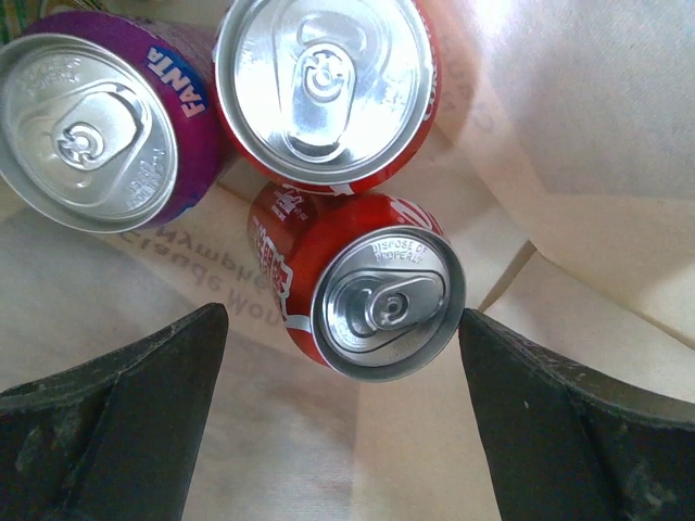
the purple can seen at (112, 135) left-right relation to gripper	left
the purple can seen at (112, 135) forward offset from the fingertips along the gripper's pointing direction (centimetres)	2
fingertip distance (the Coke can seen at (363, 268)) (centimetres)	3
